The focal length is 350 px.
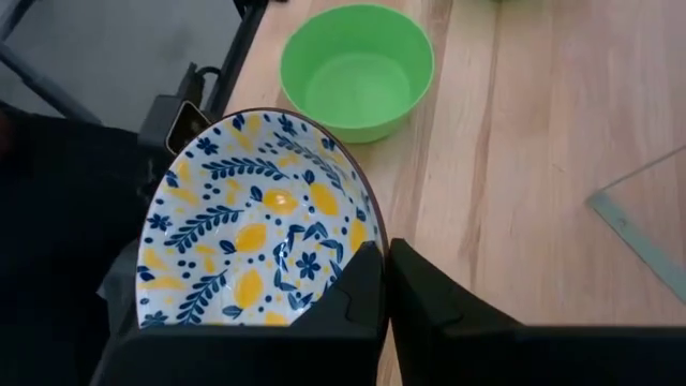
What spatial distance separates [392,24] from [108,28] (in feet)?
5.41

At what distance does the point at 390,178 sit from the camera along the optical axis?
0.954ft

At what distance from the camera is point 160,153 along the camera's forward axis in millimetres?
263

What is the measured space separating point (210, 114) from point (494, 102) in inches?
10.17

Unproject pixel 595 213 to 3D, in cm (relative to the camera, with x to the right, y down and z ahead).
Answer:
(19.4, 1.5, 26.5)

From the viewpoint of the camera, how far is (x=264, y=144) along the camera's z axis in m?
0.16

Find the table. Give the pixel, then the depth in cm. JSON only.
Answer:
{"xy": [537, 128], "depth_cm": 29.7}

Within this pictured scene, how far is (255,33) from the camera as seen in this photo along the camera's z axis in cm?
36.3

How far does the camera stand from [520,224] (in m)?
0.27

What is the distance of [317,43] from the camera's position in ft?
1.00

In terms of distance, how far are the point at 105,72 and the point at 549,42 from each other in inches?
61.81

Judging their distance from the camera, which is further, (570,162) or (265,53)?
(265,53)

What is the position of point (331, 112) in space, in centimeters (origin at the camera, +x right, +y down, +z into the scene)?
(-1.2, -7.5, 31.3)

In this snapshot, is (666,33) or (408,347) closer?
(408,347)

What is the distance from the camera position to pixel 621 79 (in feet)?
1.01

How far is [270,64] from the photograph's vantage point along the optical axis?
0.34 meters

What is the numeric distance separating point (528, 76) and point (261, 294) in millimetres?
301

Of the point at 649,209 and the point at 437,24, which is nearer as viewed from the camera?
the point at 649,209
